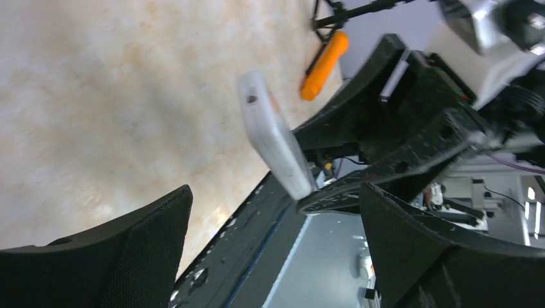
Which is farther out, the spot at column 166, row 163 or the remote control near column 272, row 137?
the spot at column 166, row 163
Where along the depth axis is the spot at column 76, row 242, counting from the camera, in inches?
It's 2.8 inches away.
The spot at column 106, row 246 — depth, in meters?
Maybe 0.071 meters.
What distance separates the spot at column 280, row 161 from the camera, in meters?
0.158 meters or so.
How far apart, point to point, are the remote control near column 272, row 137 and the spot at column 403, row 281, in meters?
roughly 0.084 meters
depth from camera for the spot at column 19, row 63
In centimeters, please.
15.3 centimeters or so.
